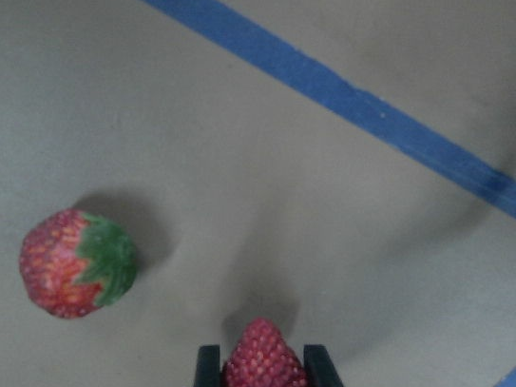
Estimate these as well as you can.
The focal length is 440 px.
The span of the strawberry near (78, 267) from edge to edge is 31 millimeters.
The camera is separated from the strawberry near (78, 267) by 121 millimeters.
